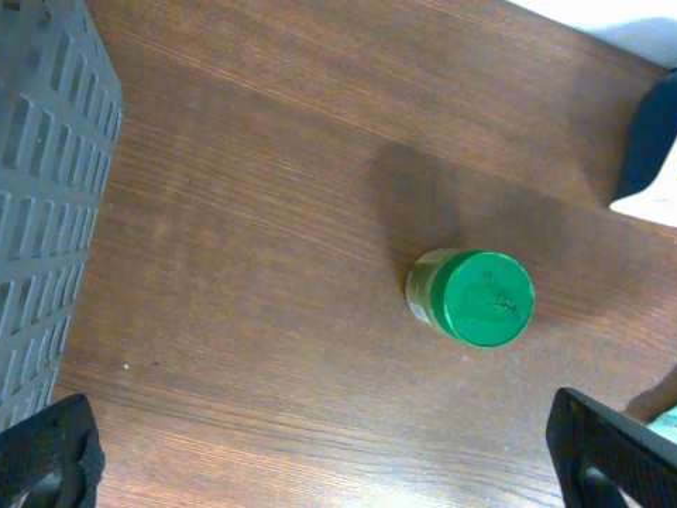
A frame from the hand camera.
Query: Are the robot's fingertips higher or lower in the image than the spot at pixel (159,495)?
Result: In the image, the robot's fingertips appear higher than the spot at pixel (159,495).
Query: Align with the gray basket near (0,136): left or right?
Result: It's left for the gray basket near (0,136).
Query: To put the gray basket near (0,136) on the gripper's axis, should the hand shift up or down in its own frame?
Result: Shift up.
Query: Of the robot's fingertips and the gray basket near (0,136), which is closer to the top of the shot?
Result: The gray basket near (0,136) is nearer the top of the shot than the robot's fingertips.
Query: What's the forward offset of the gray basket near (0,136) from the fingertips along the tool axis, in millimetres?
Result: Roughly 93 millimetres ahead of the tips.
